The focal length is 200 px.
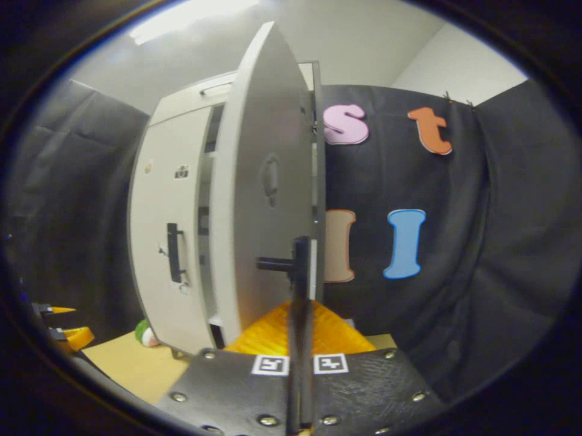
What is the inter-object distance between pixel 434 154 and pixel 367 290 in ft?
2.240

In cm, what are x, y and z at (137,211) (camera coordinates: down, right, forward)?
(-2.5, -42.2, 40.9)

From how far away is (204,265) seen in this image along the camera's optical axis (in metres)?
0.393

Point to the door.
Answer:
[262,200]

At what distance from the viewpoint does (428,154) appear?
23.57 inches

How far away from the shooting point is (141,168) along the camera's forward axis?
1.356 ft

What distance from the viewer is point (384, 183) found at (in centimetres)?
64.4

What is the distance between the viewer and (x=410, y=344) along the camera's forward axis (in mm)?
620

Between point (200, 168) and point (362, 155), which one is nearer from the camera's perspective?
point (200, 168)

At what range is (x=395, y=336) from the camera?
0.632 m

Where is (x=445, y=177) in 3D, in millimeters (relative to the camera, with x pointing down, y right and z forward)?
(-190, 616, 580)

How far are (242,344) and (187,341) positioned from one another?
1.736ft

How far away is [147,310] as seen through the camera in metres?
0.410

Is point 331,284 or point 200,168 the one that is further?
point 331,284

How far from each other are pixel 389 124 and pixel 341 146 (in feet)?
0.810

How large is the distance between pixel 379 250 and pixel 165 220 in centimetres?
68.7

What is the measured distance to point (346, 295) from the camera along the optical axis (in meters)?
0.665
